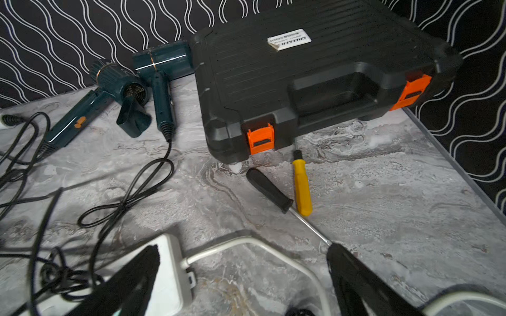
Projected onto the approach axis, the distance from the fingertips to the yellow-handled screwdriver seen at (301, 188) comes to 13.3 cm.
Moving straight along its axis, the tool tip reaches the level of the black-handled screwdriver seen at (269, 189) after 13.4 cm.
Relative to the gripper, the black-handled screwdriver seen at (269, 189) is on the right.
The lateral correction needed for the yellow-handled screwdriver seen at (301, 188) is to the right.
